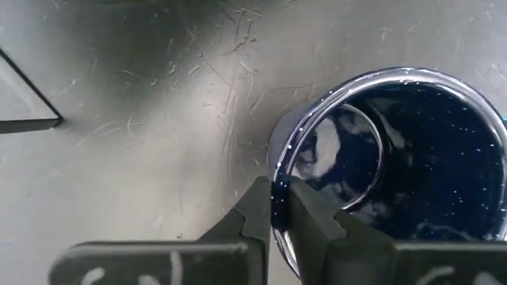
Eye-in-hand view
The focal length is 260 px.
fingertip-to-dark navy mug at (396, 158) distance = 9 centimeters
